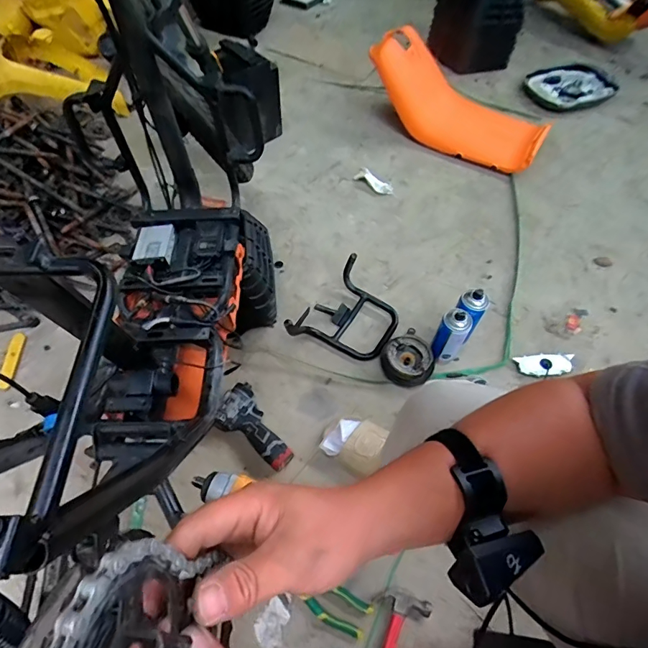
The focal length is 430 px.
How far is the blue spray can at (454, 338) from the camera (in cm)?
100.3
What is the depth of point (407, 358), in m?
1.01
